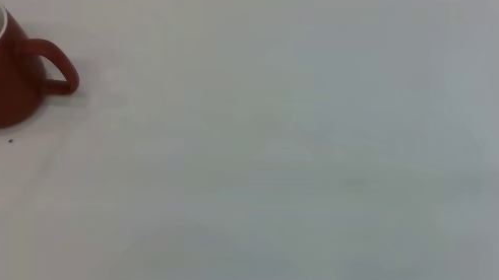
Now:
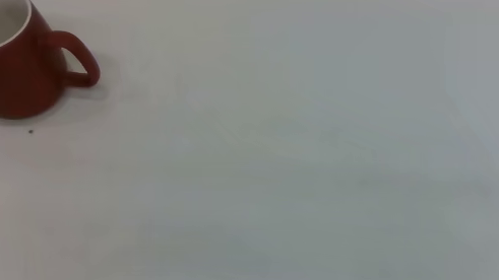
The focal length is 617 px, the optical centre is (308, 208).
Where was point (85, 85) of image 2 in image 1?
[65, 93]
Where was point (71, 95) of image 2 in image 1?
[51, 103]
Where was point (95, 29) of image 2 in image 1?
[73, 36]
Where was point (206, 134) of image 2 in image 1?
[190, 139]
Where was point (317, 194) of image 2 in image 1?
[303, 197]
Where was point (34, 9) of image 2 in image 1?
[10, 18]
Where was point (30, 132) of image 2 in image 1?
[10, 141]
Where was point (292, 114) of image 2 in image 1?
[275, 116]
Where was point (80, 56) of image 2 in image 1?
[59, 63]
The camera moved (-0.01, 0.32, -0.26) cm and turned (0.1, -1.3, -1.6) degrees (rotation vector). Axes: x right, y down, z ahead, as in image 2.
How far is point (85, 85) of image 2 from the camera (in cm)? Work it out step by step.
Match in image 1: (65, 93)
Lens distortion: small
With the camera's turn undone = (65, 93) rotated by (-0.1, 1.3, 1.6) degrees = (84, 89)
Disparity in y = 89 - 85 = 4 px, too small to triangulate
Estimated depth: about 59.3 cm
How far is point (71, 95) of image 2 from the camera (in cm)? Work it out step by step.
Match in image 1: (51, 103)
Lens distortion: small
With the camera's turn undone = (51, 103) rotated by (-0.1, 1.3, 1.6) degrees = (70, 98)
Disparity in y = 98 - 95 = 3 px, too small to triangulate
Estimated depth: about 59.6 cm
